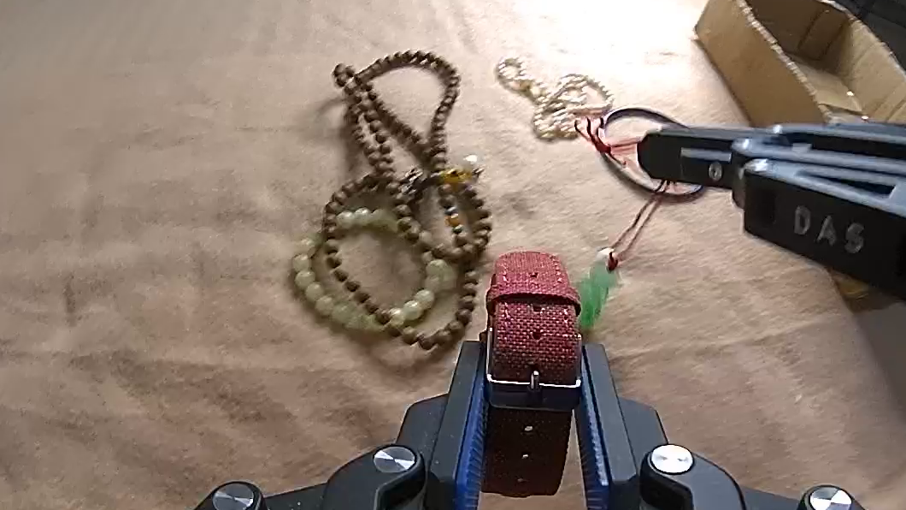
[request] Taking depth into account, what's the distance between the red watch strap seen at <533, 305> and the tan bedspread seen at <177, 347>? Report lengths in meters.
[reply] 0.151 meters
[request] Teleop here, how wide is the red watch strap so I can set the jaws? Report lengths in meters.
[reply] 0.018 meters
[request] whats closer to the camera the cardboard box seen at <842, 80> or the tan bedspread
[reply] the tan bedspread
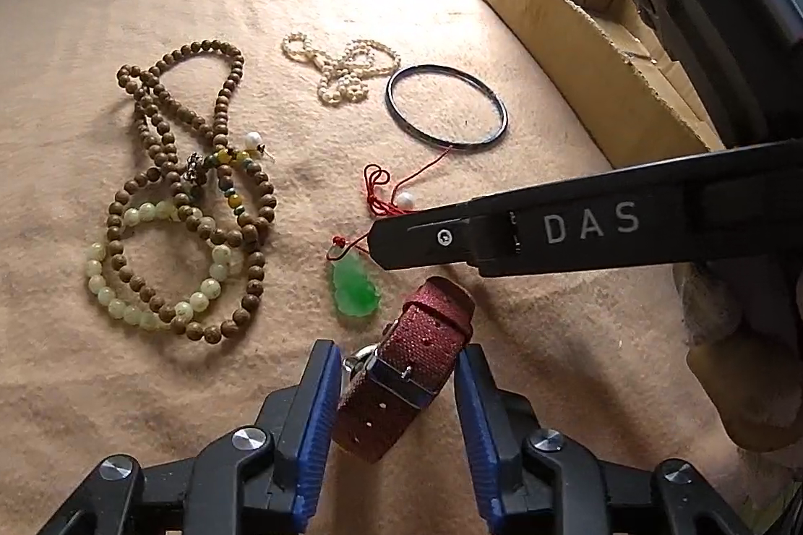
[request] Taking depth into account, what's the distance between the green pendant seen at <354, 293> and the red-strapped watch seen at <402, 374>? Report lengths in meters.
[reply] 0.071 meters
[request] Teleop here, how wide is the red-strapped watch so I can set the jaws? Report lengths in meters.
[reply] 0.019 meters
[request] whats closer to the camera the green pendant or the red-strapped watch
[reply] the red-strapped watch
